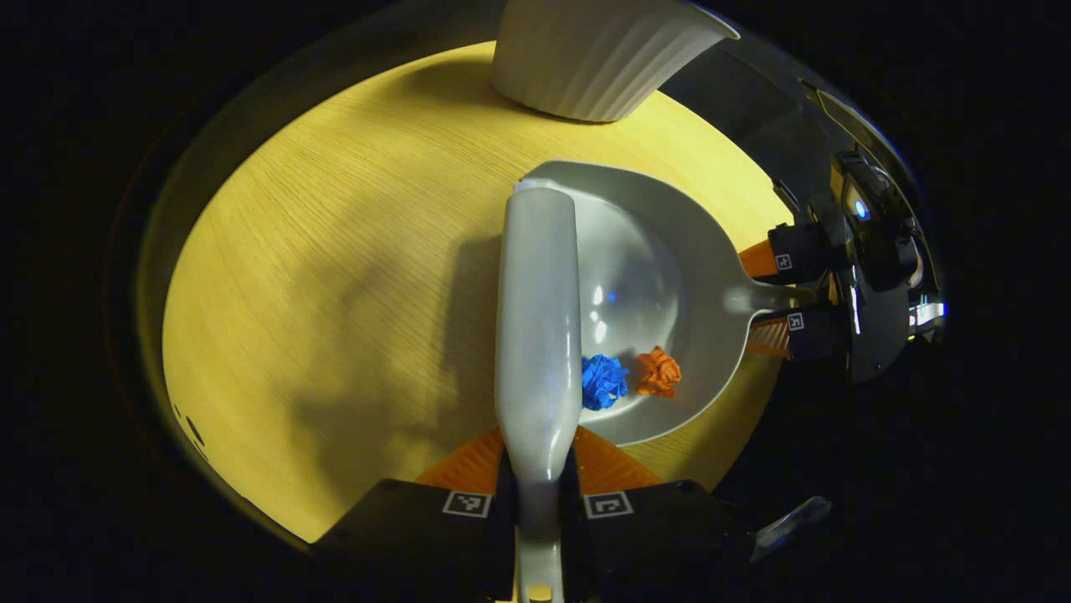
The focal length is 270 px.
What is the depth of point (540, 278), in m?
0.117
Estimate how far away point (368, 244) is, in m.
0.165
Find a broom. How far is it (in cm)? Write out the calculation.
Pixel: (539, 318)
Endpoints: (495, 395), (581, 395)
Size in pixels = 581 − 495 = 86 px
True size ≈ 3.6 cm
Distance = focal length × true size / size in pixels = 270 × 3.6 / 86 = 11.3 cm
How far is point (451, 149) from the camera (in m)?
0.191
